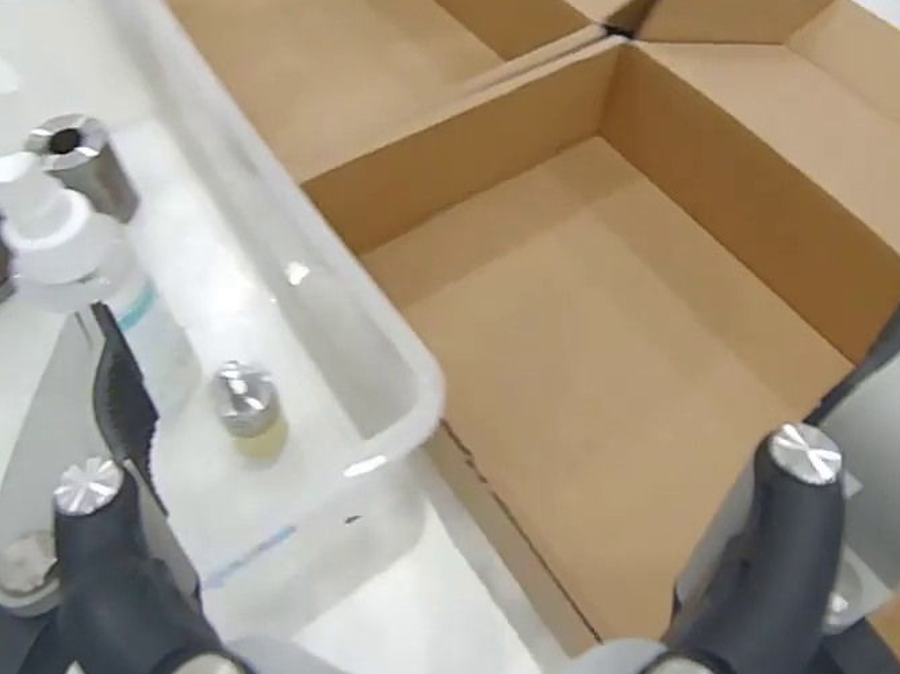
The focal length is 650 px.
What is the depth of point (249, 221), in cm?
33.1
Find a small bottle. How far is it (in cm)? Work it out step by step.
Location: (72, 260)
Endpoints: (61, 310), (124, 236)
Apparent span = √((124 − 61)² + (310 − 236)²) = 97 px
Actual span ≈ 3.2 cm
Distance = focal length × actual span / apparent span = 650 × 3.2 / 97 = 21.4 cm
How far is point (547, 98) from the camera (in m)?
0.35
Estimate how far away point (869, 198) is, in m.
0.32
